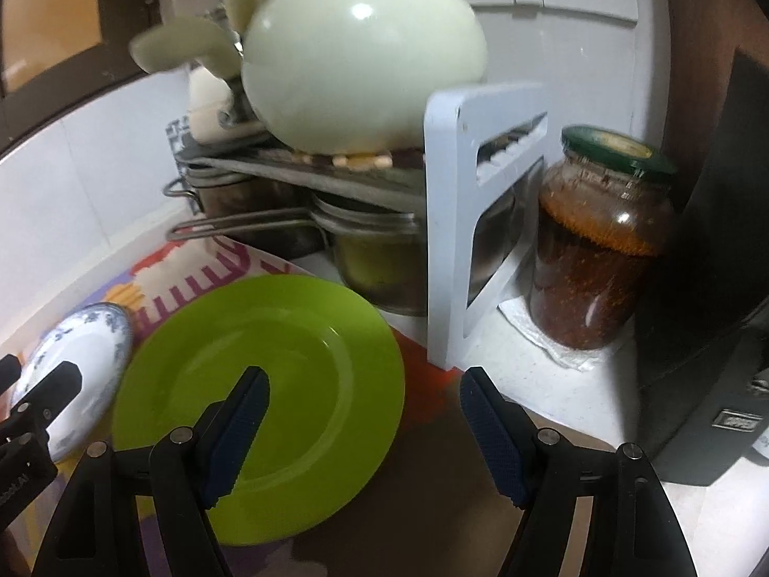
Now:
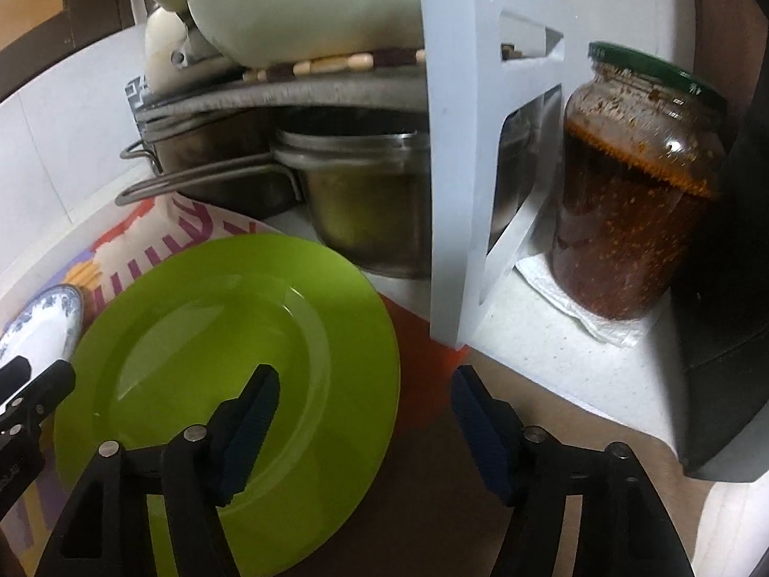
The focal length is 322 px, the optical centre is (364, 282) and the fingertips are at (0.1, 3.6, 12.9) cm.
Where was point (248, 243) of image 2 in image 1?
[285, 283]
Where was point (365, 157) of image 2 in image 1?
[382, 229]
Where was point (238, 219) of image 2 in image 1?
[274, 260]
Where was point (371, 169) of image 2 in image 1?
[387, 239]
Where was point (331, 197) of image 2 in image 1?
[354, 253]
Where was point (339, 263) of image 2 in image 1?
[361, 304]
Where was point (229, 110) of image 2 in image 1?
[278, 181]
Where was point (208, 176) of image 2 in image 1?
[249, 225]
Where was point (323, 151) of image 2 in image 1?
[349, 221]
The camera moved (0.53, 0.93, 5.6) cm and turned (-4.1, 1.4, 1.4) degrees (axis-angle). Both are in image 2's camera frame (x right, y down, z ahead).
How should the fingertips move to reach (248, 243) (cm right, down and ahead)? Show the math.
Match in image 1: (285, 283)
Lens distortion: too large to triangulate
Depth ≈ 20.7 cm
Right of the camera ≈ -7.8 cm
Down from the camera ≈ -2.6 cm
Offset = (right, down, depth) - fingertips = (-7.8, -2.6, 20.7) - (0.1, 3.6, 12.9) = (-7.9, -6.2, 7.8) cm
If I closed now, would that point be between the fingertips? no
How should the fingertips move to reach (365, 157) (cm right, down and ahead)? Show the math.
Match in image 1: (382, 229)
Lens distortion: too large to triangulate
Depth ≈ 13.4 cm
Right of the camera ≈ 0.0 cm
Down from the camera ≈ -5.5 cm
Offset = (right, down, depth) - fingertips = (0.0, -5.5, 13.4) - (0.1, 3.6, 12.9) = (-0.1, -9.1, 0.5) cm
If I closed now, would that point be between the fingertips? no
